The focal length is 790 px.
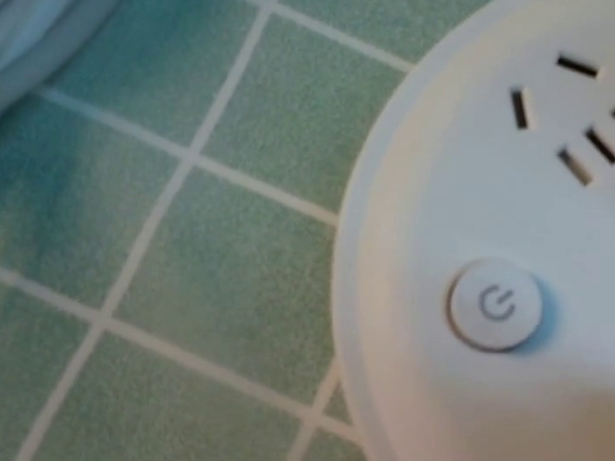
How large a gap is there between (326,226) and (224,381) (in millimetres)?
37

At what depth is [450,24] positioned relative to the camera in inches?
6.79

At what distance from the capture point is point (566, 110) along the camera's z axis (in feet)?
0.443

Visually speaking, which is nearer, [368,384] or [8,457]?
[368,384]

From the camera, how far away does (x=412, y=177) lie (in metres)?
0.135

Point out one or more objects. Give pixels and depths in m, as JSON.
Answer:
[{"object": "power button", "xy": [495, 304], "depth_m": 0.127}]

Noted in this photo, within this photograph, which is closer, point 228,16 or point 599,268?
point 599,268

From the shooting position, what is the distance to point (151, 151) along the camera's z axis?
6.71 inches

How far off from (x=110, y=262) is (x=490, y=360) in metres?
0.081

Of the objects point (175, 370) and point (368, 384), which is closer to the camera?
point (368, 384)

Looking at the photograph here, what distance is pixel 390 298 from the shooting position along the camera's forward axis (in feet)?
0.432

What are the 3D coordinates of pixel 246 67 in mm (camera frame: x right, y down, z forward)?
(-13, -35, 173)

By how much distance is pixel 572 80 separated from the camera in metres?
0.136

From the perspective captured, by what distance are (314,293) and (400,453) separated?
0.140ft

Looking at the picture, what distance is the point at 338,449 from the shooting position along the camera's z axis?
0.154 m

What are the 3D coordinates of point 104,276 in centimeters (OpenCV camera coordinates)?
(-4.0, 0.9, 16.5)

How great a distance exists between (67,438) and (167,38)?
3.34 inches

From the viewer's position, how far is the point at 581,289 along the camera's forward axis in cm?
12.8
